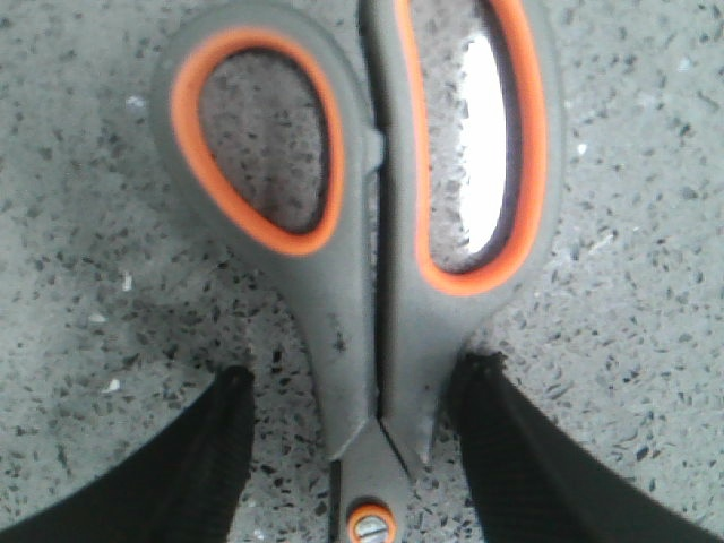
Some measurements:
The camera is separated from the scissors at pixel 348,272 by eleven centimetres.
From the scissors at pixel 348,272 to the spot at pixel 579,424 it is seven centimetres.
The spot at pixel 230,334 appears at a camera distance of twelve centimetres.
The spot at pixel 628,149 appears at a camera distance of twelve centimetres.
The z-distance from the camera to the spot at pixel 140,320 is twelve centimetres.
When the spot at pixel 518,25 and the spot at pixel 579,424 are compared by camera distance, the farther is the spot at pixel 579,424.
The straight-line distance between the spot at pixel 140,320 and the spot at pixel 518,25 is ten centimetres.
